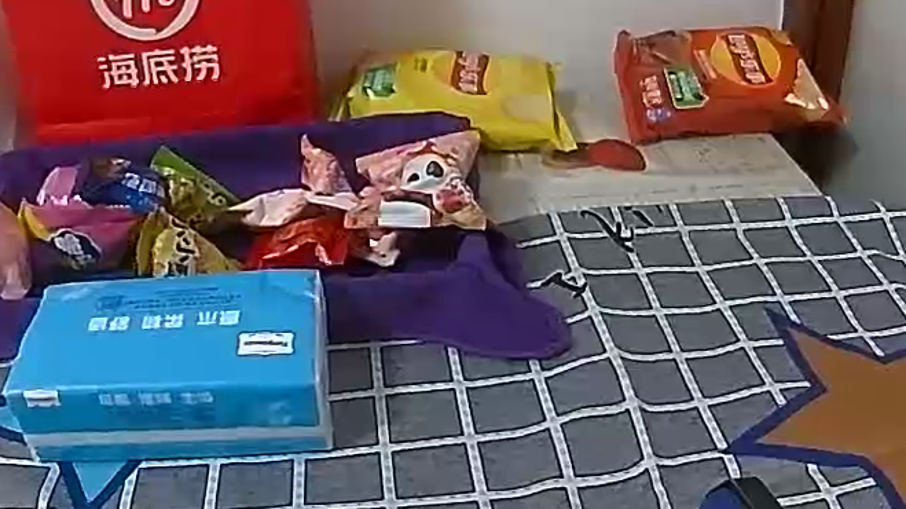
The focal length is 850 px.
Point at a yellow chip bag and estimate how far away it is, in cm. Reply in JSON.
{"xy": [455, 95], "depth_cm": 65.6}
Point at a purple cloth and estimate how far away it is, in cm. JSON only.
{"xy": [462, 308], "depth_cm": 46.2}
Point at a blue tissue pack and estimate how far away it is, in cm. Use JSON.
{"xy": [173, 359], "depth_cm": 39.6}
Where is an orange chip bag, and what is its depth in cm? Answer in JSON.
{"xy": [716, 84], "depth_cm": 65.4}
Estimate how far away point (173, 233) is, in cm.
48.8
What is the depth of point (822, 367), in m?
0.42
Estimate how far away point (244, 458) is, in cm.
41.5
